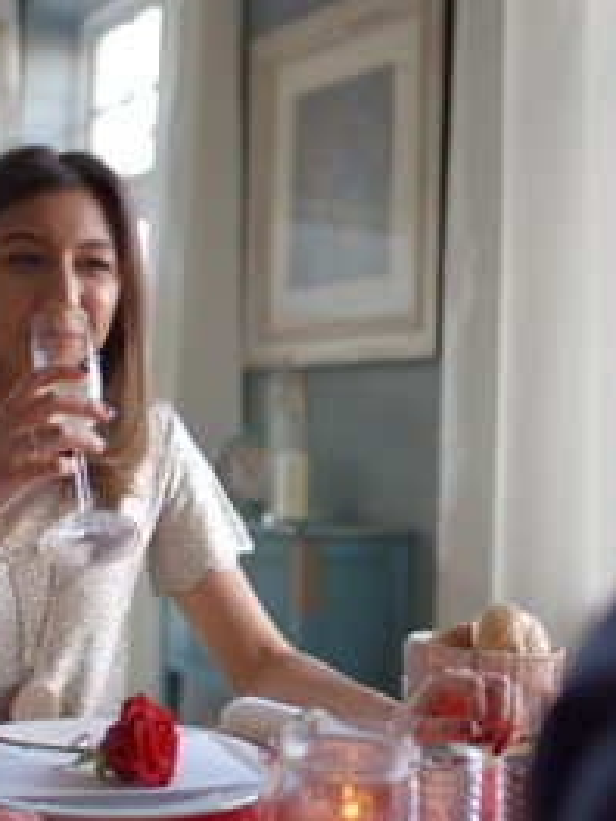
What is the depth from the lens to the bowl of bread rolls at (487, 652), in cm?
127.2
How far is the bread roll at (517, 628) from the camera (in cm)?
131.3
